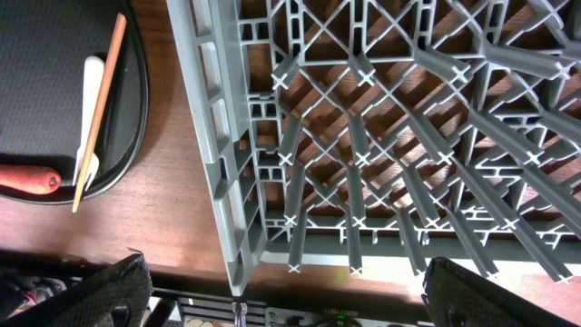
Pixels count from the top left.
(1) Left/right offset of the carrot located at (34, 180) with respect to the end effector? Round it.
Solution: 0.29 m left.
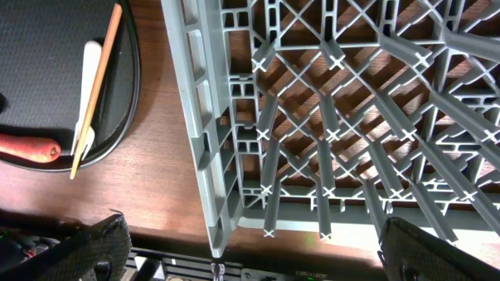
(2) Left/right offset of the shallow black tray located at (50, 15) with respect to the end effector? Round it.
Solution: 0.22 m left.
